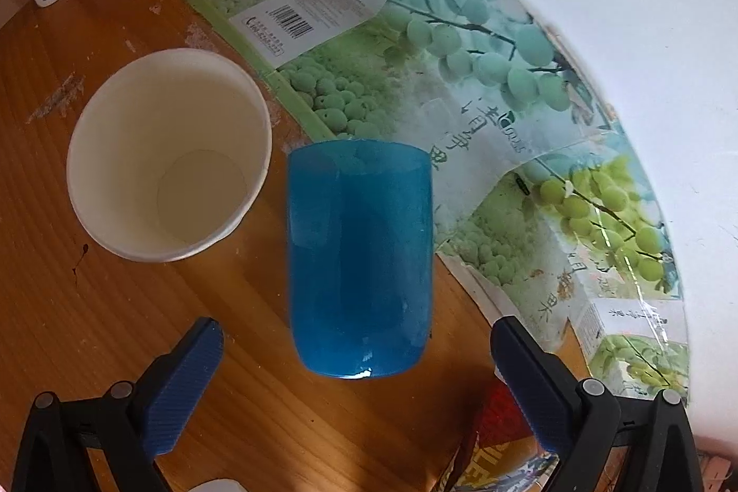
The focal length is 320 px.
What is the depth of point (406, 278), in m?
0.13
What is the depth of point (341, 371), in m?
0.13
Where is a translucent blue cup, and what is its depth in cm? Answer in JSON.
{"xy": [359, 260], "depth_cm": 12.9}
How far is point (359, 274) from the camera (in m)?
0.13
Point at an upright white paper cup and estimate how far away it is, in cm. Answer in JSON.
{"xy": [170, 155], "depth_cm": 14.8}
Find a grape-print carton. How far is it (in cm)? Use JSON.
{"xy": [459, 86], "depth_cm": 20.9}
